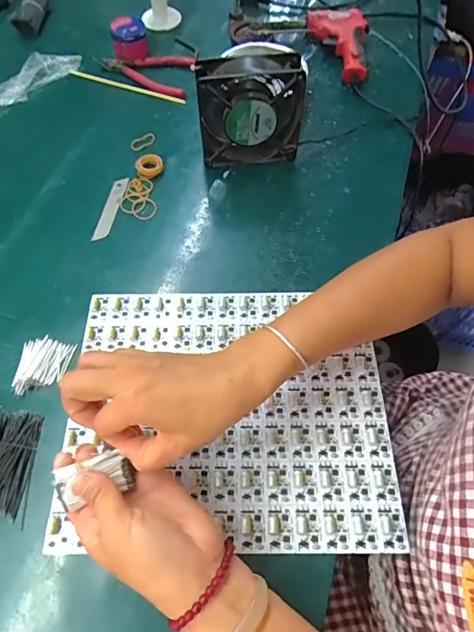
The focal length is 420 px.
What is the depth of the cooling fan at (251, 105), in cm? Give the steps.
Opposite edges: (251, 43), (251, 163)
Actual size across the view: about 14.5 cm
Apparent size = 163 - 43 = 120 px
Depth = focal length * actual size / apparent size = 420 * 14.5 / 120 = 50.8 cm
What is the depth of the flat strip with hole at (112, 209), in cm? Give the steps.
Opposite edges: (122, 178), (98, 240)
Actual size across the view: about 8.2 cm
Apparent size = sqrt((122 - 98)^2 + (240 - 178)^2) = 66 px
Depth = focal length * actual size / apparent size = 420 * 8.2 / 66 = 52.2 cm
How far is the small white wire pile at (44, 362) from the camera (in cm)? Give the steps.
Opposite edges: (38, 338), (20, 396)
Actual size across the view: about 5.9 cm
Apparent size = sqrt((38 - 20)^2 + (396 - 338)^2) = 61 px
Depth = focal length * actual size / apparent size = 420 * 5.9 / 61 = 40.6 cm
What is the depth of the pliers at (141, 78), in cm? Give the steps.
Opposite edges: (101, 60), (186, 100)
Actual size across the view: about 13.6 cm
Apparent size = sqrt((186 - 101)^2 + (100 - 60)^2) = 94 px
Depth = focal length * actual size / apparent size = 420 * 13.6 / 94 = 60.8 cm
